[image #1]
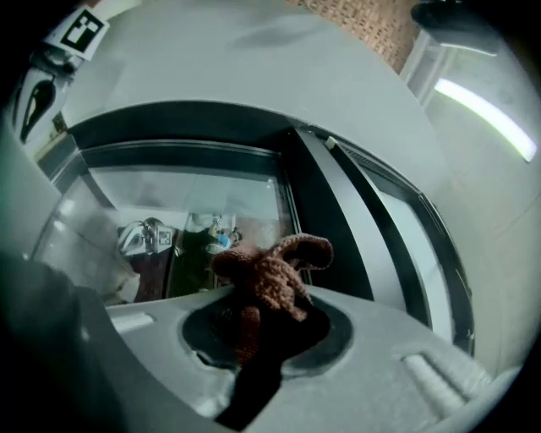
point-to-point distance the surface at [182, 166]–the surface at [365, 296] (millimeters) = 479
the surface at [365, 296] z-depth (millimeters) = 85
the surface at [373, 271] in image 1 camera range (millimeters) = 93
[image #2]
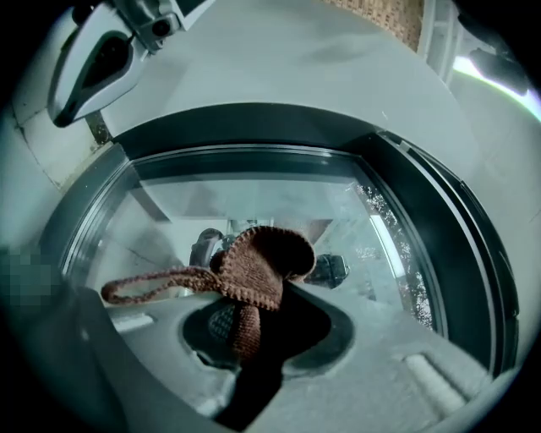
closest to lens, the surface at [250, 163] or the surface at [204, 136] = surface at [204, 136]
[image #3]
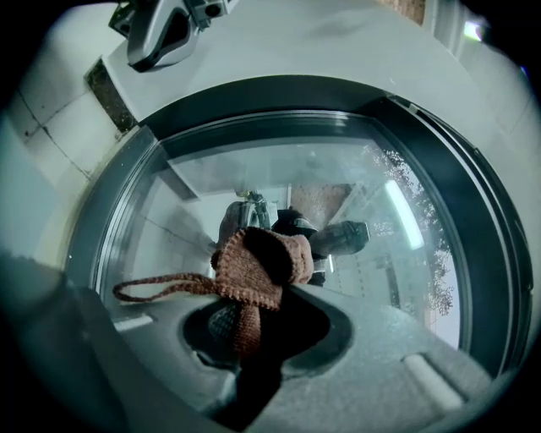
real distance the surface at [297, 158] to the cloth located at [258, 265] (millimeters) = 472
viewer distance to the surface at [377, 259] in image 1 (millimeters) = 103
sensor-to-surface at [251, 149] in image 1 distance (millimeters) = 323
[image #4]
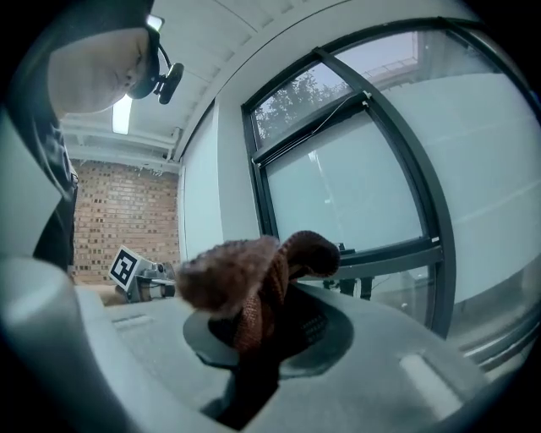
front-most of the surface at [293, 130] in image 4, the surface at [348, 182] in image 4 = surface at [348, 182] in image 4
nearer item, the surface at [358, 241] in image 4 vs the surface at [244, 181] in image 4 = surface at [358, 241] in image 4
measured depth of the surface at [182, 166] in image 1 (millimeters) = 328
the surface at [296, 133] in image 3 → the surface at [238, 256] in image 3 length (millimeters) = 419
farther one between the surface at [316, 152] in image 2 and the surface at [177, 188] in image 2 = surface at [177, 188] in image 2
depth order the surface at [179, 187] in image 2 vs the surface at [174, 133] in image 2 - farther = surface at [179, 187] in image 2
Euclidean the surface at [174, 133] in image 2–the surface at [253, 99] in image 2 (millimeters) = 221
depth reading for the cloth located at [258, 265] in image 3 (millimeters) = 96
